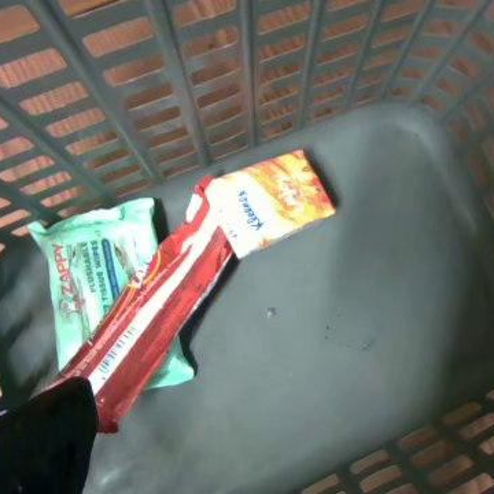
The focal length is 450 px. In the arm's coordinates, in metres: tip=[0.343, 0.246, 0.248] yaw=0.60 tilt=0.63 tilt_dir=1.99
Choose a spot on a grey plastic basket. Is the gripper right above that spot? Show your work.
Grey plastic basket: at (47, 107)
Spot straight below the gripper: (253, 344)
Offset right in the image ~ -0.096 m
Offset up in the image ~ 0.107 m
Image right, in the arm's axes = (cos(yaw), sin(yaw)) = (cos(0.60), sin(0.60)) = (0.825, 0.565)
Image up, in the arm's axes = (-sin(yaw), cos(yaw)) = (-0.565, 0.825)
Move = offset right * image right + offset up * image up = -0.096 * (0.825, 0.565) + 0.107 * (-0.565, 0.825) = (-0.140, 0.034) m
Target = tip + move = (0.343, 0.246) + (-0.140, 0.034) = (0.203, 0.280) m
Length of the move = sqrt((-0.140)**2 + 0.034**2) = 0.144 m
Lined up (within 0.02 m)? 0.144 >= 0.02, so no
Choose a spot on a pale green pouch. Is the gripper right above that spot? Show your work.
Pale green pouch: at (98, 246)
Spot straight below the gripper: (253, 344)
Offset right in the image ~ -0.103 m
Offset up in the image ~ 0.063 m
Image right, in the arm's axes = (cos(yaw), sin(yaw)) = (cos(0.60), sin(0.60)) = (0.825, 0.565)
Image up, in the arm's axes = (-sin(yaw), cos(yaw)) = (-0.565, 0.825)
Move = offset right * image right + offset up * image up = -0.103 * (0.825, 0.565) + 0.063 * (-0.565, 0.825) = (-0.121, -0.006) m
Target = tip + move = (0.343, 0.246) + (-0.121, -0.006) = (0.222, 0.240) m
Length of the move = sqrt((-0.121)**2 + (-0.006)**2) = 0.121 m
Lined up (within 0.02 m)? 0.121 >= 0.02, so no
